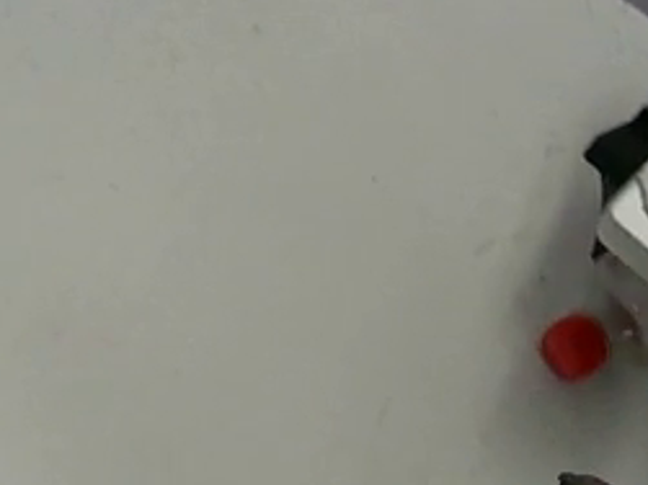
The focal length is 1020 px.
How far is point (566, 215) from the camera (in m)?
0.55
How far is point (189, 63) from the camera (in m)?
0.50
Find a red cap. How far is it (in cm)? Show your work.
Position in the image: (574, 349)
Opposite edges: (551, 370), (599, 323)
Span in the image = sqrt((599 - 551)^2 + (370 - 323)^2) = 67 px
Physical span ≈ 3.4 cm
Distance from the camera = focal length * physical span / span in the image = 1020 * 3.4 / 67 = 51.8 cm
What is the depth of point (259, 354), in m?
0.45
